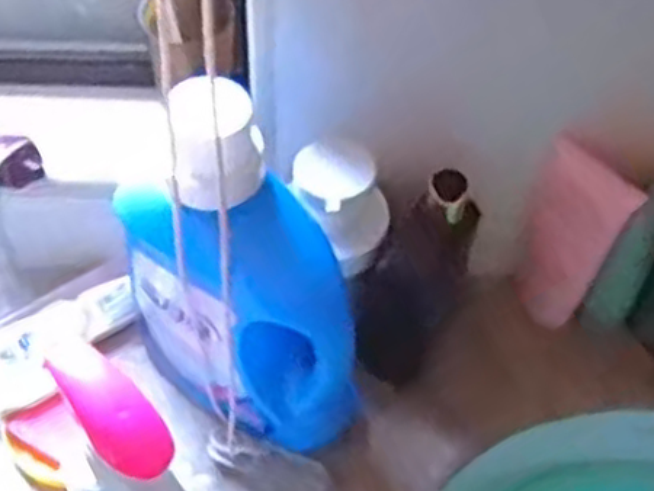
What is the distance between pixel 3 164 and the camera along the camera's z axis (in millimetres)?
680

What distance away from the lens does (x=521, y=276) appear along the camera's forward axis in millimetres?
774

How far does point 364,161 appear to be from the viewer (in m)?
0.639

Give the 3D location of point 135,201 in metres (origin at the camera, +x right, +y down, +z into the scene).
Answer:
(-0.121, -0.027, 0.596)

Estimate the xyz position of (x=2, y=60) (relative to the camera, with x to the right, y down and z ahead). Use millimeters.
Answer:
(-268, -152, 781)

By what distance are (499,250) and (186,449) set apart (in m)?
0.296

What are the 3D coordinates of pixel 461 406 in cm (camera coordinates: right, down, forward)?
(10.5, 12.7, 73.6)

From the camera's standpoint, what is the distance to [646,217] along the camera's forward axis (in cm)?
72.9

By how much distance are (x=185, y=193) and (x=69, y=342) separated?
0.234 m

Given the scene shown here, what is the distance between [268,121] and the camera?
65.2 cm

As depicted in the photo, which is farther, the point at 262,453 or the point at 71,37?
the point at 71,37

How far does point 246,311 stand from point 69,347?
0.193 m

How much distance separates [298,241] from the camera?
58.3 cm

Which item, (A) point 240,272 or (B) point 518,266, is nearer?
(A) point 240,272

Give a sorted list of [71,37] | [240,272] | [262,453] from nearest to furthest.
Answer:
[240,272] → [262,453] → [71,37]

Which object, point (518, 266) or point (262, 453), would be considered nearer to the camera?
point (262, 453)

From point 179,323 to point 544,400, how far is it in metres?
0.308

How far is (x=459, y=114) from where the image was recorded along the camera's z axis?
2.535 feet

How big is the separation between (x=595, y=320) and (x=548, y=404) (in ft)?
0.259

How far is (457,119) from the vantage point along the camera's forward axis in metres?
0.777

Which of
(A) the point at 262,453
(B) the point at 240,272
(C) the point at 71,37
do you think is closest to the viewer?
(B) the point at 240,272

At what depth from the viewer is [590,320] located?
77.2cm

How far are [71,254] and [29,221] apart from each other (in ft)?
0.136
